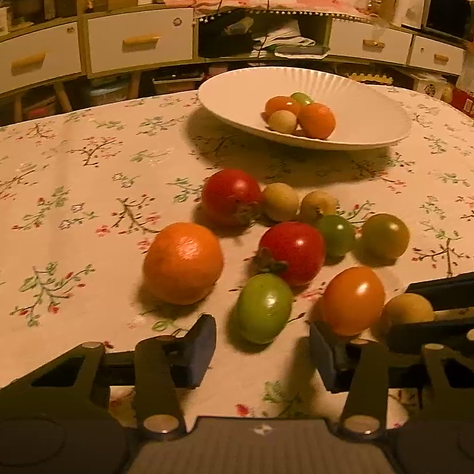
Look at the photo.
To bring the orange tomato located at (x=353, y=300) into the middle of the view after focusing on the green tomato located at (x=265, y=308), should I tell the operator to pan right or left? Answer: right
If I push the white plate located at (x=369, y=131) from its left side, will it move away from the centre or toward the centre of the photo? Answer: away from the centre
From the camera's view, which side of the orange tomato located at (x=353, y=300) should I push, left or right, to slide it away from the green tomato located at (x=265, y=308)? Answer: left
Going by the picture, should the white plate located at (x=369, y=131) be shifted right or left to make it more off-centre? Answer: right
